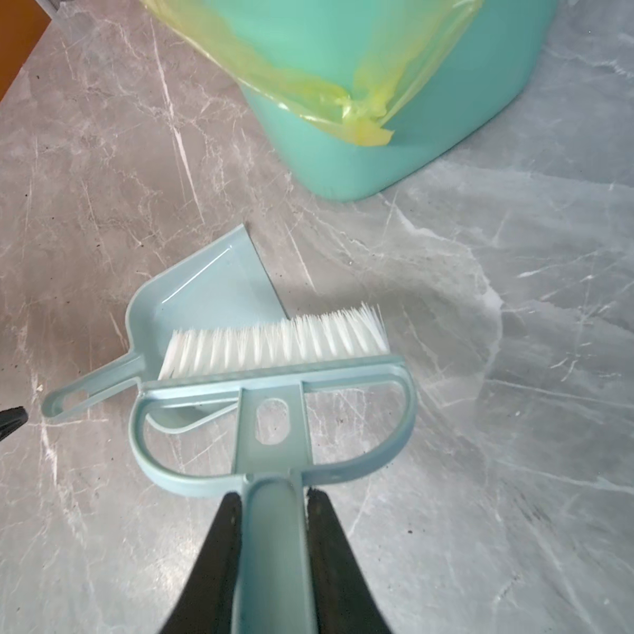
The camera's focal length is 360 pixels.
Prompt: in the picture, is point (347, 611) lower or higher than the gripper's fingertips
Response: Point (347, 611) is lower in the picture.

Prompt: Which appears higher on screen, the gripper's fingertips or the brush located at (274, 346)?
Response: The brush located at (274, 346) is higher in the camera image.

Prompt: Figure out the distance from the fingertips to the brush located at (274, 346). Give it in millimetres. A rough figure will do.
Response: My estimate: 64 mm.

